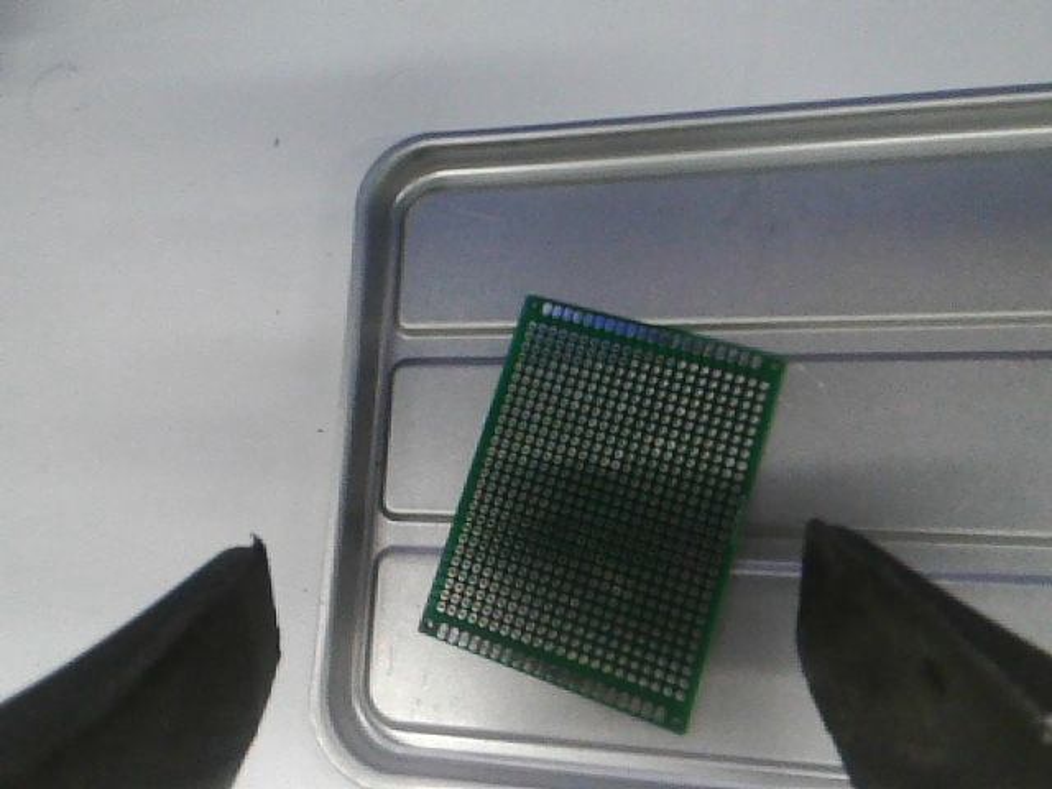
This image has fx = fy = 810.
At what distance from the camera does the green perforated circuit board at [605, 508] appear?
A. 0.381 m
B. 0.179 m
B
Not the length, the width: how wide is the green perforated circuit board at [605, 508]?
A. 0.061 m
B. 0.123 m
A
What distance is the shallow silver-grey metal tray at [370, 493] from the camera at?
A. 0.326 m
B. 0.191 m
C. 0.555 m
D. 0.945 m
B
